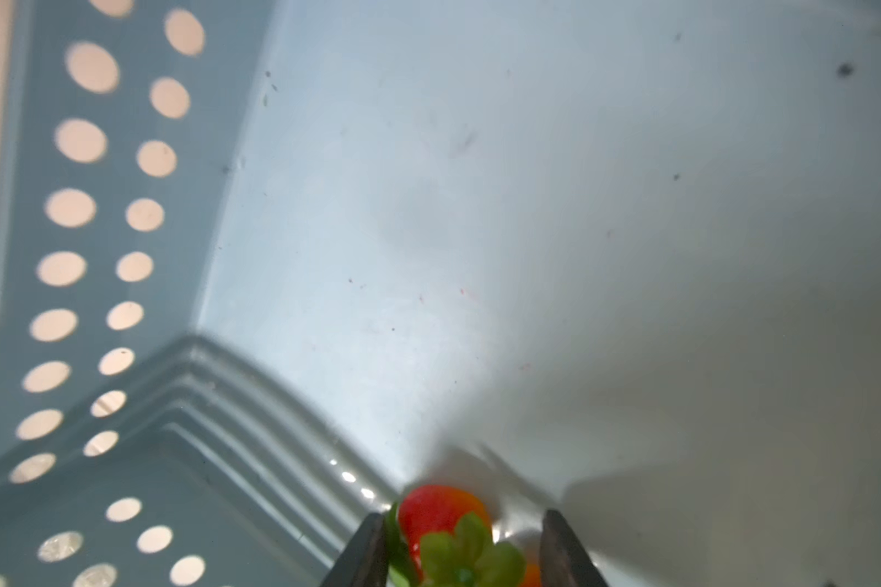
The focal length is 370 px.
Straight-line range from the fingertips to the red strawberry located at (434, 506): 9 mm.
